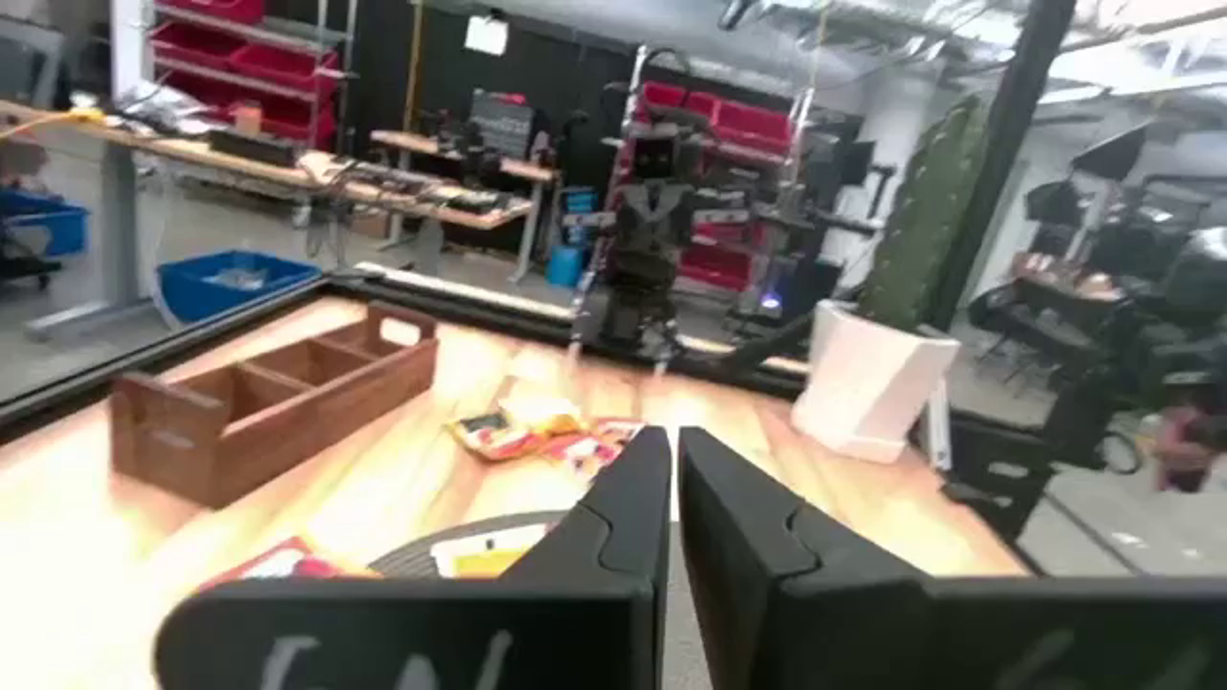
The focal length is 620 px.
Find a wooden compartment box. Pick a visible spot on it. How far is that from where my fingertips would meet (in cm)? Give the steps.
Where the fingertips would meet: at (676, 459), depth ≈ 11.0 cm
Wooden compartment box: at (215, 430), depth ≈ 34.6 cm
Ahead = object depth − fingertip depth = 34.6 − 11.0 = 23.6 cm
Right of the fingertips ≈ -23.6 cm
Down from the fingertips ≈ 2.6 cm
Distance = √(ahead² + right² + down²) = √(23.6² + (-23.6)² + 2.6²) = 33.5 cm
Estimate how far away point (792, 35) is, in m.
4.68
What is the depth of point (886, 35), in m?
4.45
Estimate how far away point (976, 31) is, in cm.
441.1
